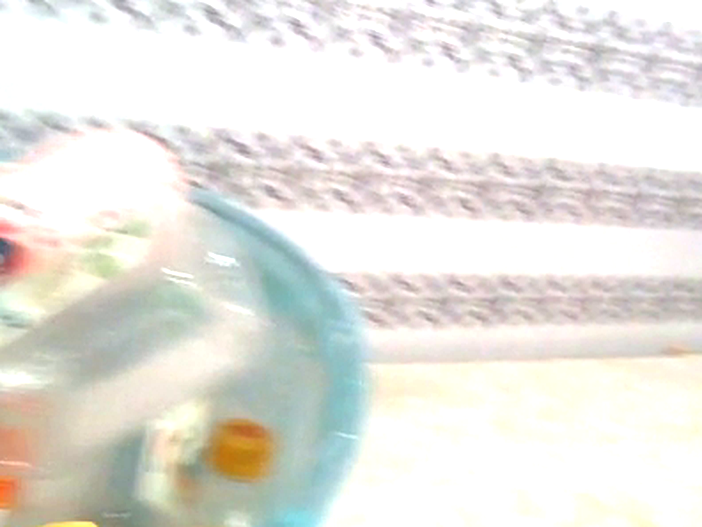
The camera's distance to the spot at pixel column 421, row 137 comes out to 59.0 cm.
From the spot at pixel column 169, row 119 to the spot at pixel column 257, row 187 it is 8.9 cm.
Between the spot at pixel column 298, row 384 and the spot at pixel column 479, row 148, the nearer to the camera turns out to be the spot at pixel column 298, row 384.
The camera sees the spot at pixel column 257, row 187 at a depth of 57.8 cm.
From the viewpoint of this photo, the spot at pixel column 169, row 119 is 52.5 cm away.
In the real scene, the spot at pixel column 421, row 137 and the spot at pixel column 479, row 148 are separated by 5.8 cm, point to point.
